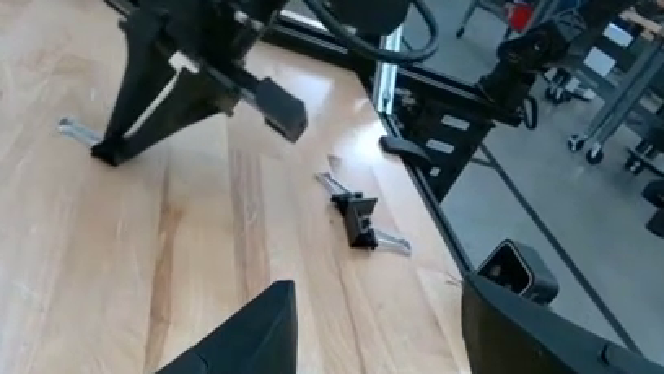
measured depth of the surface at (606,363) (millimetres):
67
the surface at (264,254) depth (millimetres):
341
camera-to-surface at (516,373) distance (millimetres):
80
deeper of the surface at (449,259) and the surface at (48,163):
surface at (449,259)
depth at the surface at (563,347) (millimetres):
72
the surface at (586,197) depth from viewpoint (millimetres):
3306
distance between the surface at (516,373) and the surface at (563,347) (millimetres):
11
